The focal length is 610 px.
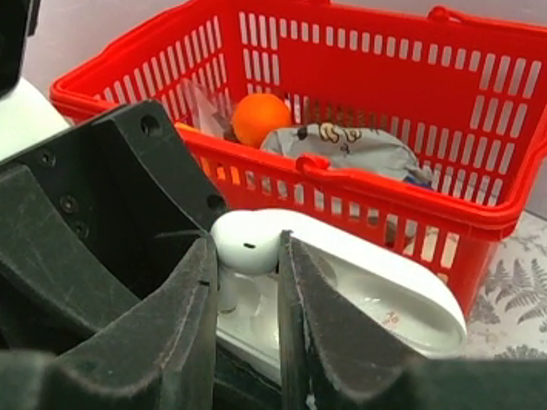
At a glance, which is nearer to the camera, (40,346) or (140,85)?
(40,346)

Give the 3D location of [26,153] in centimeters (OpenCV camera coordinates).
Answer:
(-6.9, -1.4, 16.6)

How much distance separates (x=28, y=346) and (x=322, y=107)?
0.669m

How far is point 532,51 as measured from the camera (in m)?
0.623

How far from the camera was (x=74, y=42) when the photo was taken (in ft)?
2.490

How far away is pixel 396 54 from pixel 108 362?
67.3cm

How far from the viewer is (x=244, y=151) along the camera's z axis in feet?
1.596

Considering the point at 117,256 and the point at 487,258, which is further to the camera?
the point at 487,258

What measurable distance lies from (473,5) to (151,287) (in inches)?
25.14

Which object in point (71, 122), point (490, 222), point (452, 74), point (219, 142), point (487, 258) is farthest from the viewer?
point (452, 74)

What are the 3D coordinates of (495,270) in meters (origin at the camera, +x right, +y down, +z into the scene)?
(0.250, 0.073, 0.693)

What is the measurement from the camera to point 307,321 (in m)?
0.093

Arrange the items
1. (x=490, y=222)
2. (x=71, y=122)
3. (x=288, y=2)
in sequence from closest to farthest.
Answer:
(x=490, y=222)
(x=71, y=122)
(x=288, y=2)

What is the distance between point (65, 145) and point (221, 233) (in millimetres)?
64

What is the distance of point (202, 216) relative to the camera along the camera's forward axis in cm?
18.2

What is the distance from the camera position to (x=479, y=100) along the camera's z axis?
68.1cm

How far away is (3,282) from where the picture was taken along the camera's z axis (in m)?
0.145

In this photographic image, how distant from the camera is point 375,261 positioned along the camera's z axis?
5.81 inches

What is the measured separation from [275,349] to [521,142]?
23.47 inches

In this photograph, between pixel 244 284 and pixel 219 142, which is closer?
pixel 244 284

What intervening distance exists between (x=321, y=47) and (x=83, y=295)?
0.640 metres

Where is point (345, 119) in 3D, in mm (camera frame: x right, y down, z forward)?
(93, -111, 779)

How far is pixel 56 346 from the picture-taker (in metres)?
0.153
